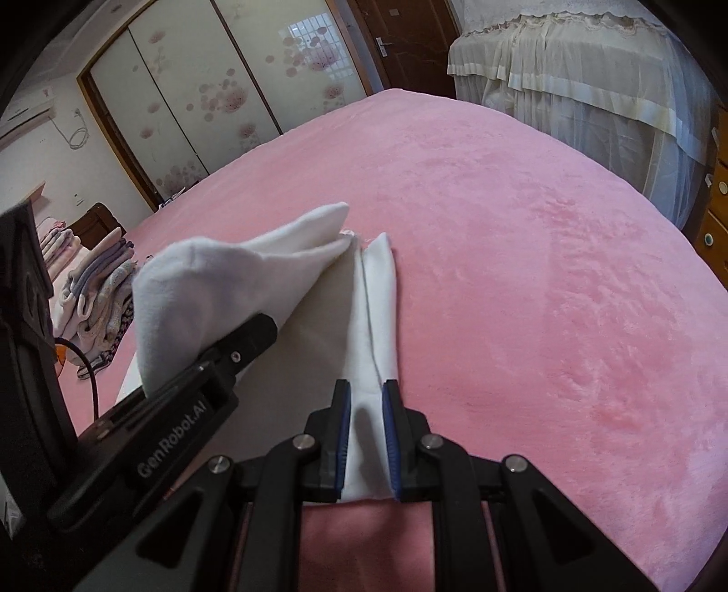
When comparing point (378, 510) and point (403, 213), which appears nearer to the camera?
point (378, 510)

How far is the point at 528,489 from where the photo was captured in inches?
2.07

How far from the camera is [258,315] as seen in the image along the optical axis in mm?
131

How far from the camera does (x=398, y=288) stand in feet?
0.64

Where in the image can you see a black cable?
(92,378)

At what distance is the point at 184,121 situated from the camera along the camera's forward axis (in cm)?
143.5

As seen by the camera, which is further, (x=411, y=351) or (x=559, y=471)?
(x=411, y=351)

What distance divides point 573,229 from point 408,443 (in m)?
0.21

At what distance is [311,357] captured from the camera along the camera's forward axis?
169 mm

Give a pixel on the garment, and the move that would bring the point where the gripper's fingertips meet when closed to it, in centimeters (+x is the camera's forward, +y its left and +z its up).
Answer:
[378, 292], offset (5.4, -0.7, 5.2)

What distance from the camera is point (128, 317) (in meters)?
0.41

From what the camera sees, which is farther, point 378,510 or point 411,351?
point 411,351

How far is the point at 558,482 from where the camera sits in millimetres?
88

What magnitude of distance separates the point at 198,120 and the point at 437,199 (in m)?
2.30

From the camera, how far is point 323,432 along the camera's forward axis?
3.33 inches

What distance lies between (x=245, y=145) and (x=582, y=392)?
7.734ft

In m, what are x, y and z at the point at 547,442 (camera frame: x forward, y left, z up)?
(0.102, -0.086, -0.061)

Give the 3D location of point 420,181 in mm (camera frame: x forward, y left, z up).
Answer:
(282, -61, 148)

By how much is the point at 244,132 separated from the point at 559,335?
2.31 m
